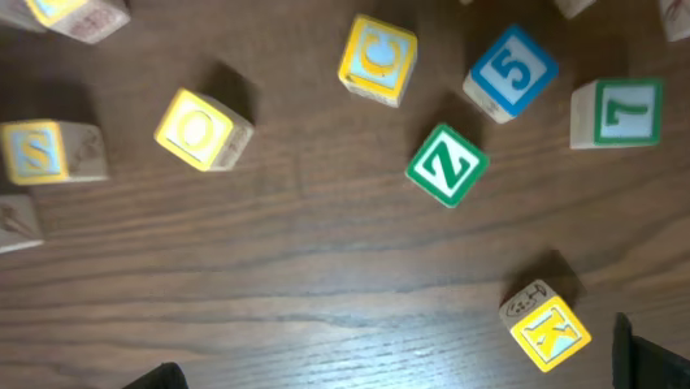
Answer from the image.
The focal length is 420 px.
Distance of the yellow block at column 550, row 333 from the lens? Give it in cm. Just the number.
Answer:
21.1
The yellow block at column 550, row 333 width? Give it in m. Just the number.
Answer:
0.030
